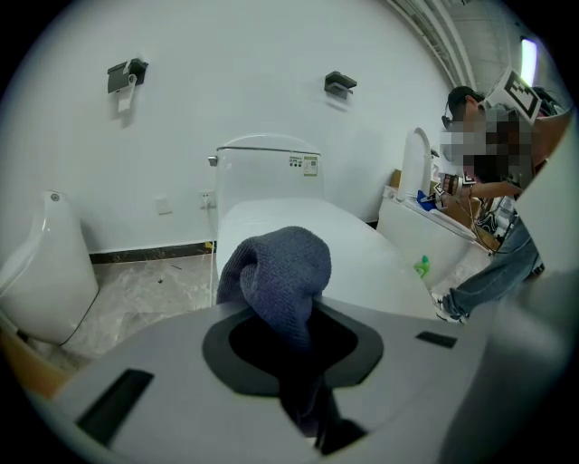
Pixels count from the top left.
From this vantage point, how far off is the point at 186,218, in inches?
From where the picture was taken, the point at 186,218 is about 25.9 inches away.
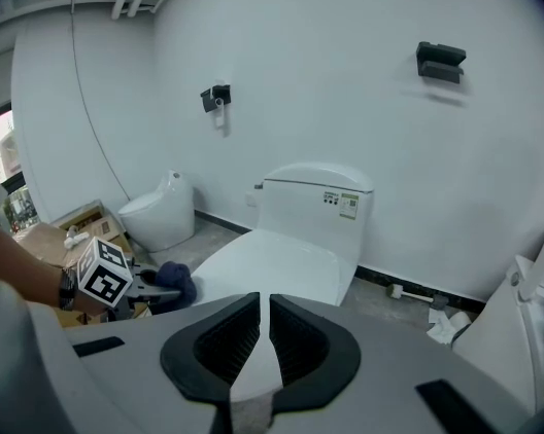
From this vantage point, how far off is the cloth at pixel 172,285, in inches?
From where the picture was taken, the cloth at pixel 172,285 is about 10.3 inches away.
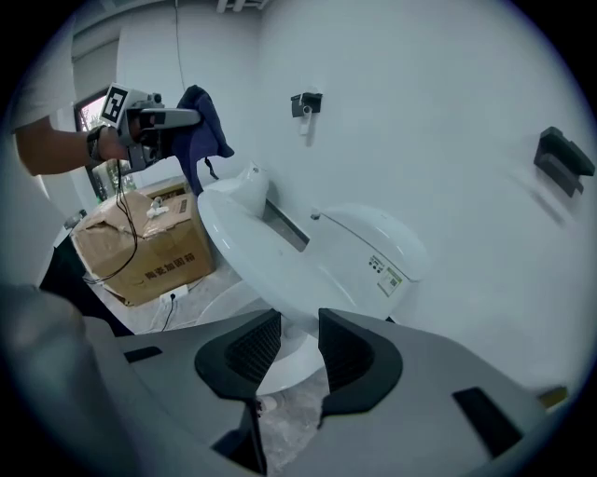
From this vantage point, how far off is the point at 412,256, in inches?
From where the picture was taken, the point at 412,256 is about 11.2 inches away.
